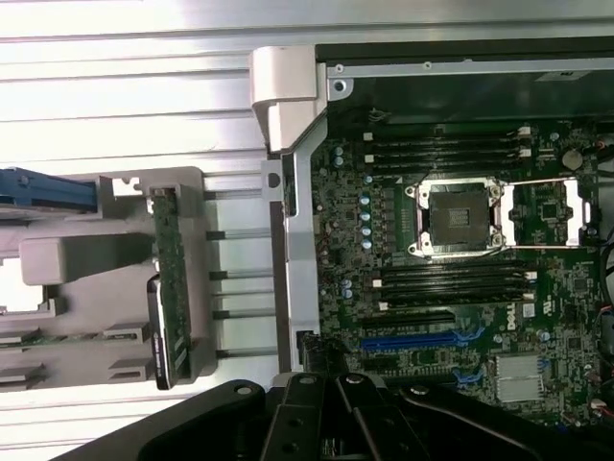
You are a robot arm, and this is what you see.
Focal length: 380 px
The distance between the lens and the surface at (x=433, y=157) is 14.1 inches.
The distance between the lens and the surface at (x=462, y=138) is 14.1 inches.
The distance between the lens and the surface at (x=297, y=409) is 3.6 inches.
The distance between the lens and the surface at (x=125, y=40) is 14.5 inches.
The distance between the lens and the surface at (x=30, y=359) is 14.4 inches.
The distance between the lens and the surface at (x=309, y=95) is 8.2 inches.
